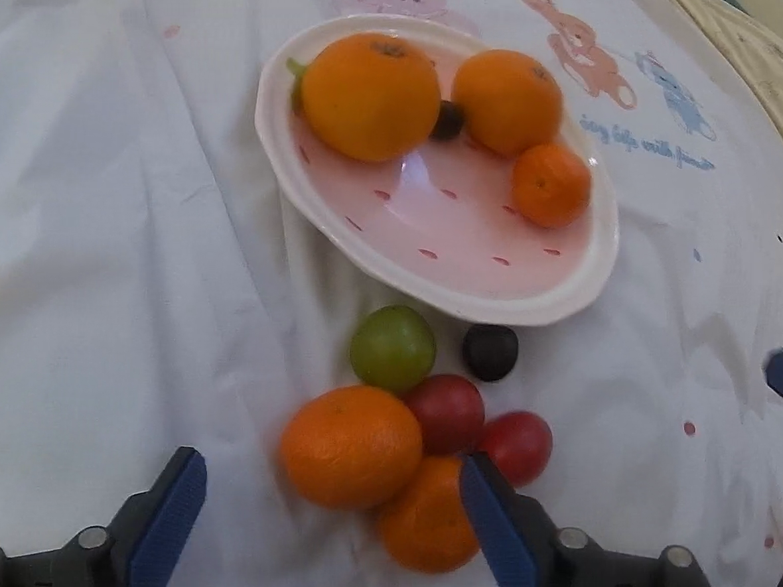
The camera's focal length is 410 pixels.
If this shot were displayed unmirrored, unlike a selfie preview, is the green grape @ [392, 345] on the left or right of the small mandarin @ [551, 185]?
Left

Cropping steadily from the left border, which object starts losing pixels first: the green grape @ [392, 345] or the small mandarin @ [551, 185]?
The green grape

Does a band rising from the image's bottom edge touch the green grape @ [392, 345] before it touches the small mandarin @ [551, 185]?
Yes

